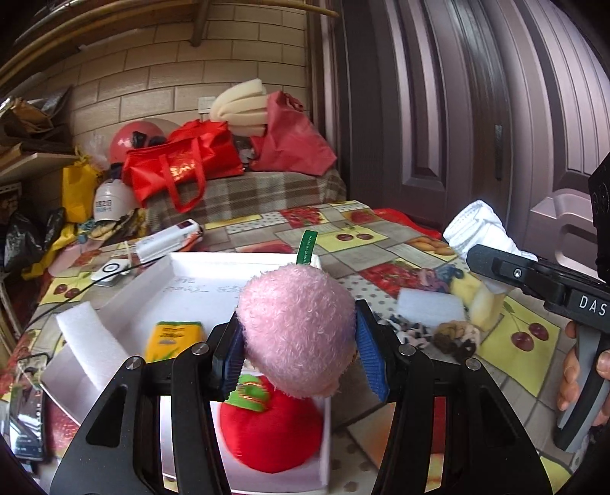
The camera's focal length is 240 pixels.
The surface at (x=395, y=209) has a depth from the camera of 36.8 in.
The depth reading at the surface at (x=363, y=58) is 29.0 in.
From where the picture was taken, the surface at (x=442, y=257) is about 15.4 in away.
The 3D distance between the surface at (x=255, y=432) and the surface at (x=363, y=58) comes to 45.5 in.
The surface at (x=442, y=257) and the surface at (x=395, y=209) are 23.2 in apart.
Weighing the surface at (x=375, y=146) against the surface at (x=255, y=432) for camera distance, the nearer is the surface at (x=255, y=432).
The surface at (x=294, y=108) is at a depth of 32.8 in.
